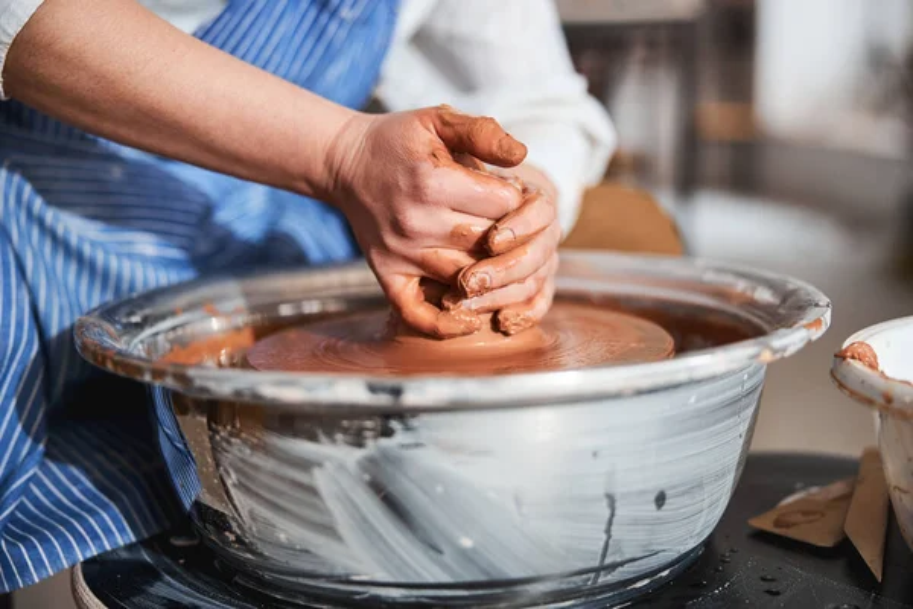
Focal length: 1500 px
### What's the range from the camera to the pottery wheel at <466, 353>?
Roughly 91.0 centimetres.

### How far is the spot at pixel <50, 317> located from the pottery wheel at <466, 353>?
Roughly 31.5 centimetres.

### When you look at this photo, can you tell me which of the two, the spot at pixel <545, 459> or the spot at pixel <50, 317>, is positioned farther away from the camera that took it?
The spot at pixel <50, 317>.

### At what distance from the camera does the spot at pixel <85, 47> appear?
Roughly 89.4 centimetres.

